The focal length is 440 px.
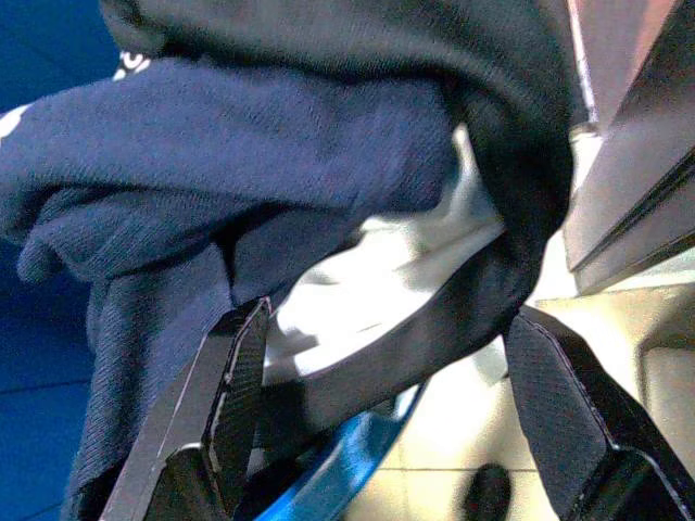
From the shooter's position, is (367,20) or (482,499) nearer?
(367,20)

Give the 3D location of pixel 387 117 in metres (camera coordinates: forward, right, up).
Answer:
(0.086, 0.008, 0.027)

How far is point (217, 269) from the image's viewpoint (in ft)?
0.43

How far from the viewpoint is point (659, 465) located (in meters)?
0.06

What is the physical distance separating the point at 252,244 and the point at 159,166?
34 mm

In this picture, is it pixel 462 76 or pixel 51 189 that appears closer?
pixel 462 76

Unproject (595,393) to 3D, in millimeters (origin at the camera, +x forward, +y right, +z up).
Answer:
(75, 43, -24)

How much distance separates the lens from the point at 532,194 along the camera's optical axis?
0.10m

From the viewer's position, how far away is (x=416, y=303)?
0.385 feet

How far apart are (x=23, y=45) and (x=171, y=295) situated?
0.785ft

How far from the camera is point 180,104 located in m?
0.11

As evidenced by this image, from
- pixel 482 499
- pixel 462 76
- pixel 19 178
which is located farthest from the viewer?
pixel 482 499

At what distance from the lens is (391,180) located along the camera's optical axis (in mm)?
85

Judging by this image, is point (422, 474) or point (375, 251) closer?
point (375, 251)

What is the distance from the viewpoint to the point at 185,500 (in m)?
0.07

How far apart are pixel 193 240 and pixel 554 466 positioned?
10.1cm

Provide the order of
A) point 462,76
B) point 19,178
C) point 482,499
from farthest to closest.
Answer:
point 482,499
point 19,178
point 462,76

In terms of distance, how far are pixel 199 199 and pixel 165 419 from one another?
54 millimetres

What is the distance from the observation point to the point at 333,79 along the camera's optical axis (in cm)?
9.0

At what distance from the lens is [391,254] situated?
0.12 metres

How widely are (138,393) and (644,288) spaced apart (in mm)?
839

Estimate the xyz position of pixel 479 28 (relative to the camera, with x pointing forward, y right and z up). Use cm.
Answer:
(7.9, 2.4, 4.1)
